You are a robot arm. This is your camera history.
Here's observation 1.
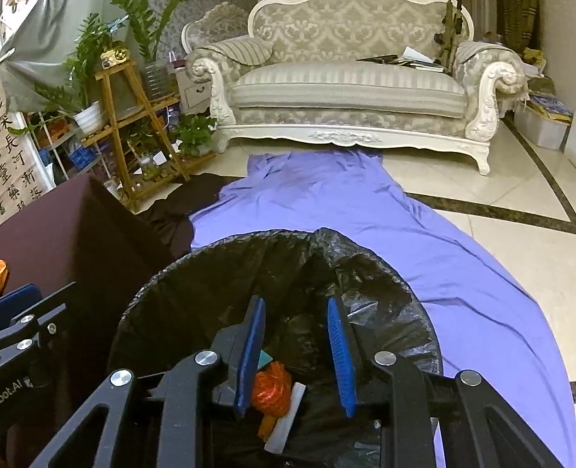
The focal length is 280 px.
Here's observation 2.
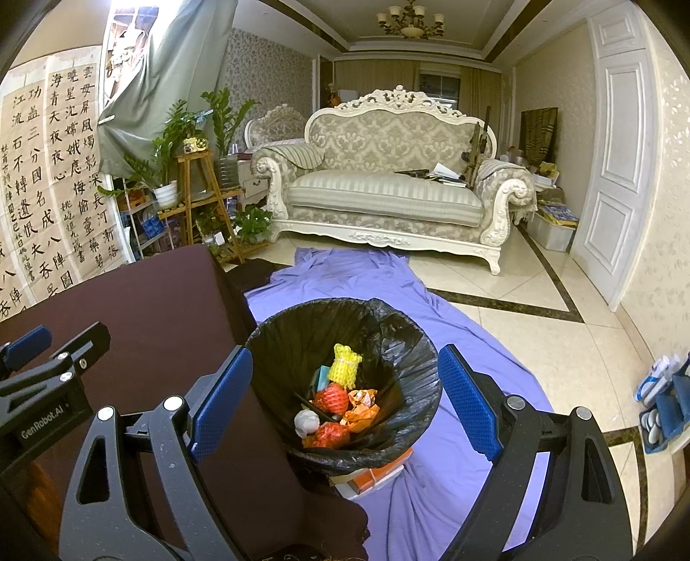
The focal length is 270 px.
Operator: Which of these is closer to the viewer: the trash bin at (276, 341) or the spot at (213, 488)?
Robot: The spot at (213, 488).
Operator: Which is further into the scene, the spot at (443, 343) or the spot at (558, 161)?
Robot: The spot at (558, 161).
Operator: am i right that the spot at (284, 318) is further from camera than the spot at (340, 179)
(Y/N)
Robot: N.
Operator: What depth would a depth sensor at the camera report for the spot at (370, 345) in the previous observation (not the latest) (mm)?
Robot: ~85 mm.
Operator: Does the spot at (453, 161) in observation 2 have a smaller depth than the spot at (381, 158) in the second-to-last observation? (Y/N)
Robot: N.
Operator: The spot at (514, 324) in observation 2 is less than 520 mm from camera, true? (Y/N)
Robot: N.
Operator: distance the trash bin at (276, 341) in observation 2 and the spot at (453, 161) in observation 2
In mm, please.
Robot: ~1987 mm.
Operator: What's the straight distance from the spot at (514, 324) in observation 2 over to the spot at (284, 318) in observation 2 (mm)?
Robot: ~1225 mm.
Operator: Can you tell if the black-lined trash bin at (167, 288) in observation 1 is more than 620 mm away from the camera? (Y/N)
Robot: N.
